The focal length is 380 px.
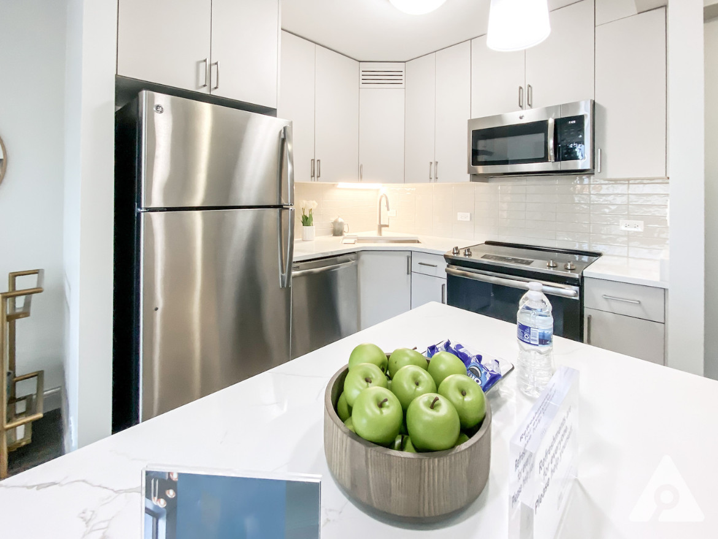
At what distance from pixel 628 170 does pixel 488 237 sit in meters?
1.10

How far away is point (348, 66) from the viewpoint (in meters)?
3.17

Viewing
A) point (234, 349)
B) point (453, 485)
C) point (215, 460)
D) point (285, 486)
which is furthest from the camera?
point (234, 349)

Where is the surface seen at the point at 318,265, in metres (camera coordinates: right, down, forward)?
(-0.28, -0.03, 2.59)

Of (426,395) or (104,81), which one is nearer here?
(426,395)

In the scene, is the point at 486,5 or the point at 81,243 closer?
the point at 81,243

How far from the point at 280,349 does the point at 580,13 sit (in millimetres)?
2651

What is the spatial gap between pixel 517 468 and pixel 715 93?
7.38 feet

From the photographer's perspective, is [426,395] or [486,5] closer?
[426,395]

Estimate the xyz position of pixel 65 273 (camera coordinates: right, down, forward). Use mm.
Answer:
(-1691, 23, 2203)

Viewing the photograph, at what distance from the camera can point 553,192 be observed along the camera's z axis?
2.71 metres

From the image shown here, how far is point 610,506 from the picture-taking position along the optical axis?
21.3 inches

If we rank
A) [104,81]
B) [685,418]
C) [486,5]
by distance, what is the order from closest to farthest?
[685,418]
[104,81]
[486,5]

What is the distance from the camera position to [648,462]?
626mm

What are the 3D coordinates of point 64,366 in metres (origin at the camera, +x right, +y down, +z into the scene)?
(-1.77, 0.58, 2.29)

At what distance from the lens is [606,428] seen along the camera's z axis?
2.35 feet

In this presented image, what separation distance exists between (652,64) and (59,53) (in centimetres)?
328

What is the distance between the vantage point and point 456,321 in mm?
1328

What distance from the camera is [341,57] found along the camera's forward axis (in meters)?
3.10

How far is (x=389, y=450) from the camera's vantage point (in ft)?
1.57

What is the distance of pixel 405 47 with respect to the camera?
3004 millimetres

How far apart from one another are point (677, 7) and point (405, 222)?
241 cm

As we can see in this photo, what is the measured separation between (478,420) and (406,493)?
14 cm
